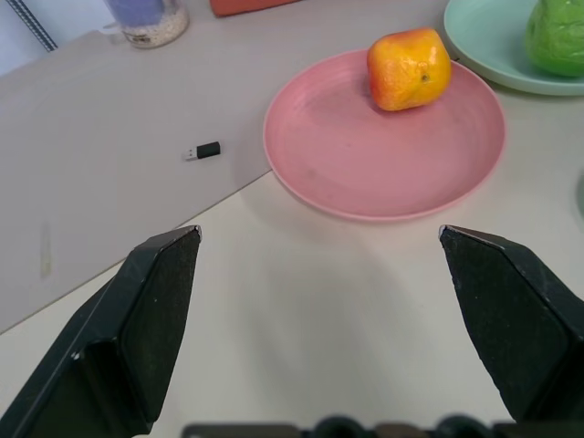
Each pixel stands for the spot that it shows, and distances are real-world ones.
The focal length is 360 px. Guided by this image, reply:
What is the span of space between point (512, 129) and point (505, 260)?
0.885 ft

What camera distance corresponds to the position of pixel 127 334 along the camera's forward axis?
0.062 m

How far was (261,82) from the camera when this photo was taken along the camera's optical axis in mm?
394

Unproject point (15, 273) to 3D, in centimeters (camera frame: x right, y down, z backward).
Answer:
(-25.2, 4.9, -32.6)

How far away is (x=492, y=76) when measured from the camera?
1.006 feet

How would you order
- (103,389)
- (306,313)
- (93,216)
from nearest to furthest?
(103,389), (306,313), (93,216)

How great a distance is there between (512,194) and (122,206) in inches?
13.05

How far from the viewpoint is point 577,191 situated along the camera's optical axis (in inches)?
9.97

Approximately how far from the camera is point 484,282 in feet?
0.270

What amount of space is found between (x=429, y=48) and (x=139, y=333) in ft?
0.951

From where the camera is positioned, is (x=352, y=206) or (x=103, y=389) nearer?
(x=103, y=389)

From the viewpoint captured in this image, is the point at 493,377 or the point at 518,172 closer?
the point at 493,377

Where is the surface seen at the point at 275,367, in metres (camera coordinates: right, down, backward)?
(-0.011, 0.097, -0.235)

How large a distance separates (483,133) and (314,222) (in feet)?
0.492

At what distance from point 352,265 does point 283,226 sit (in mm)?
65

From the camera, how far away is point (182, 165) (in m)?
0.352

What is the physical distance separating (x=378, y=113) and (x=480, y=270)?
0.269m

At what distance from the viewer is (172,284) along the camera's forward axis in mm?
81

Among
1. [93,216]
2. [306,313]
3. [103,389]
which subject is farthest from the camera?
[93,216]

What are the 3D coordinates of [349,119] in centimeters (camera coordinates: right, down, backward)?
(5.4, -9.3, -33.1)

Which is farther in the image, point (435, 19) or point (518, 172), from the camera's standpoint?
point (435, 19)

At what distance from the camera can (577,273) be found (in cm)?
22.6

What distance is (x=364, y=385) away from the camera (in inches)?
8.57
